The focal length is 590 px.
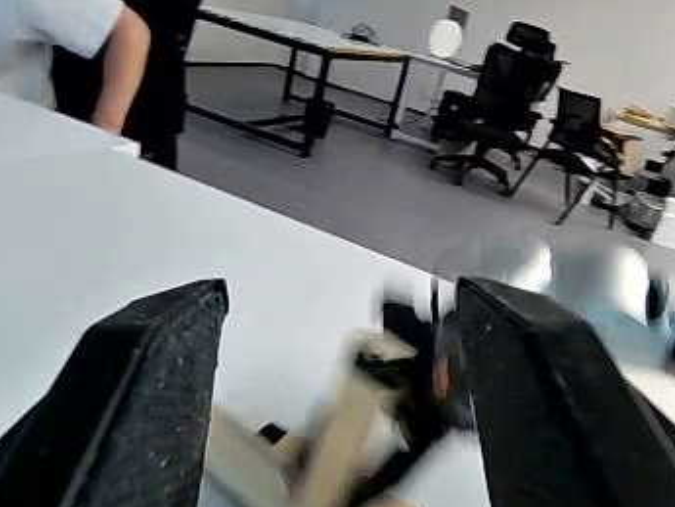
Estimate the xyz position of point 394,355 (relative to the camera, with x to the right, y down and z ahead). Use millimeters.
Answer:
(29, 51, 299)

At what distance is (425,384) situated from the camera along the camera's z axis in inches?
11.47

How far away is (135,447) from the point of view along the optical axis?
0.206 feet

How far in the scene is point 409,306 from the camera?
12.14 inches

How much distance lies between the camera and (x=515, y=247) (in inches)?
14.27

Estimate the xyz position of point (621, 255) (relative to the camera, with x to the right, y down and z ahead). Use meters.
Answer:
(0.164, 0.001, 0.348)

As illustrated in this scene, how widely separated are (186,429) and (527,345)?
0.045 m

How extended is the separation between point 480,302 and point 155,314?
0.047m

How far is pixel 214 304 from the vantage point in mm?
92

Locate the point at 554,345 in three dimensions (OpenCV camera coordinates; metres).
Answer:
(0.025, 0.011, 0.070)

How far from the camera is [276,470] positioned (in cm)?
33.3

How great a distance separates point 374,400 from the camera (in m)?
0.294

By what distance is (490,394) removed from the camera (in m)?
0.084

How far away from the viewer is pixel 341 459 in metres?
0.302
